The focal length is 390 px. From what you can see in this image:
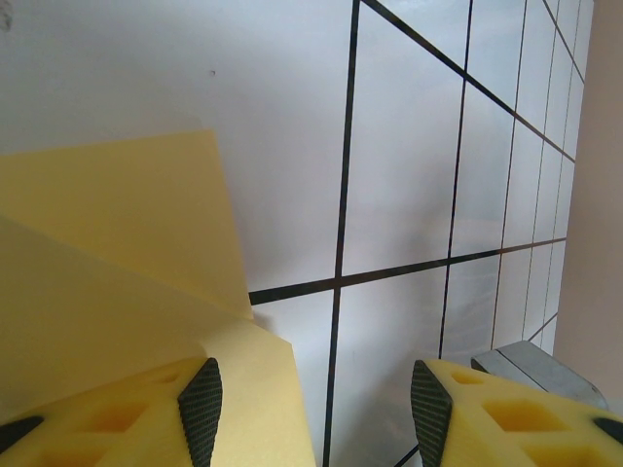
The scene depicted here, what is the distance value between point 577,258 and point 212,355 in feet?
1.98

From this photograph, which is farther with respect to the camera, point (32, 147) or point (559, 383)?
point (559, 383)

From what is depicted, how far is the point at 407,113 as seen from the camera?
0.532 ft

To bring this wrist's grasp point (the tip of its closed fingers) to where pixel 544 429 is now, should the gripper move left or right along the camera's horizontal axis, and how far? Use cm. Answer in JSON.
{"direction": "right", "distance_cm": 3.9}

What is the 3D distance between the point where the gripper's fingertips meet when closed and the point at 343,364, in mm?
55

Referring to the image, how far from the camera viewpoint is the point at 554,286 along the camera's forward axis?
471mm

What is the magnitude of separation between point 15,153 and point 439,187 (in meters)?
0.17

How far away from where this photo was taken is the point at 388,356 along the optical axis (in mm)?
172

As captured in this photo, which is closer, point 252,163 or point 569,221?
point 252,163

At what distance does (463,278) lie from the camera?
232 mm

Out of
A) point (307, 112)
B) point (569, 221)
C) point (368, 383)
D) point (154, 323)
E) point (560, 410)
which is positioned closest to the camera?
point (560, 410)

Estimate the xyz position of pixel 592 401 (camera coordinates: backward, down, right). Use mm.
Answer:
(-110, 48, 82)

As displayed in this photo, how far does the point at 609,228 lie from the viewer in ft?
1.72

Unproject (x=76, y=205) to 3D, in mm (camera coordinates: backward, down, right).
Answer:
(-73, -6, -44)

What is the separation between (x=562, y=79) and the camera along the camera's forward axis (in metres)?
0.39

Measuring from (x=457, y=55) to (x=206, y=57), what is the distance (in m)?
0.15

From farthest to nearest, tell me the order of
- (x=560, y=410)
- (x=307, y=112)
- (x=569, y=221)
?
(x=569, y=221) > (x=307, y=112) > (x=560, y=410)

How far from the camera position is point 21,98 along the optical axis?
65 millimetres

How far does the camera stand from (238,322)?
10.5 cm

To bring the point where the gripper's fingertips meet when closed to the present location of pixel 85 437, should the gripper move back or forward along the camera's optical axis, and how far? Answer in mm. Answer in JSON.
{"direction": "back", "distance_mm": 34}

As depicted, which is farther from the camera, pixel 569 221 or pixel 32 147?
pixel 569 221

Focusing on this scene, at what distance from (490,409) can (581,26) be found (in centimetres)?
53.4

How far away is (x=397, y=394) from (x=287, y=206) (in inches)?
4.65

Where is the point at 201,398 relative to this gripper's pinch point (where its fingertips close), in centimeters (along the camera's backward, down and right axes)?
(0.8, 0.2, -2.5)

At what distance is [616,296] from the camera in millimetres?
524

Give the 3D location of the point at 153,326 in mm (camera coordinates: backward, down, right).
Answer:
(-86, 20, -35)

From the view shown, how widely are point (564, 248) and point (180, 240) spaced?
1.796ft
